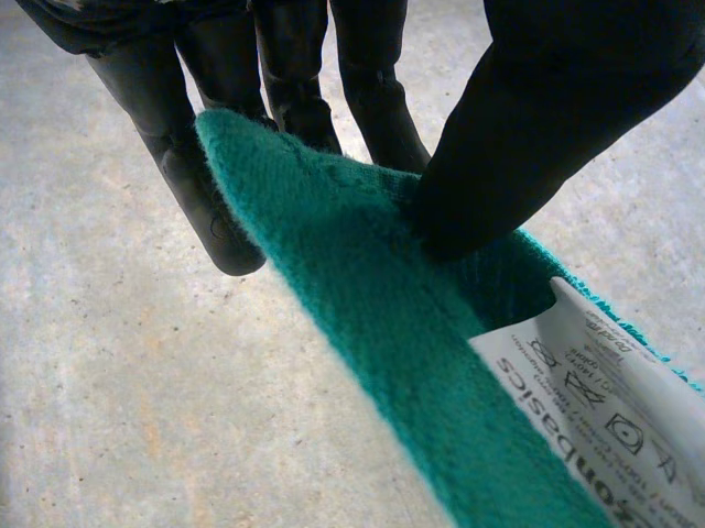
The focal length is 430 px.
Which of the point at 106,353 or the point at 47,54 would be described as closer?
the point at 106,353

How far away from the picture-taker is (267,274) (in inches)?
31.96

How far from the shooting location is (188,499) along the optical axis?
25.71 inches

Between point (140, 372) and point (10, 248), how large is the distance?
1.149 ft

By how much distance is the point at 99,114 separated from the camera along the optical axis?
918 millimetres

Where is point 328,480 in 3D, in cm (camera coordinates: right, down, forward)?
(-3.9, 33.9, 68.4)

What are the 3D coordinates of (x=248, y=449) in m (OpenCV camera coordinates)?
(-0.168, 0.292, 0.690)

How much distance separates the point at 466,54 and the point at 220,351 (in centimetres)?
94.9

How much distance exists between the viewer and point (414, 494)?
0.691m

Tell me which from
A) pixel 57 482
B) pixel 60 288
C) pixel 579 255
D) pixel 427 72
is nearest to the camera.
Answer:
pixel 57 482

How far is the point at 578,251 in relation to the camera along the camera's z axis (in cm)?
91.1

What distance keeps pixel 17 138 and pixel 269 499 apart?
866 millimetres

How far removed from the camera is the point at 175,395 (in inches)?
27.96

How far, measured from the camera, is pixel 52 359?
2.345ft

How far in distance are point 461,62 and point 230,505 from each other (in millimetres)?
1099

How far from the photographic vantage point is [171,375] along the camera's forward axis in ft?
2.369

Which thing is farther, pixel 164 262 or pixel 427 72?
pixel 427 72
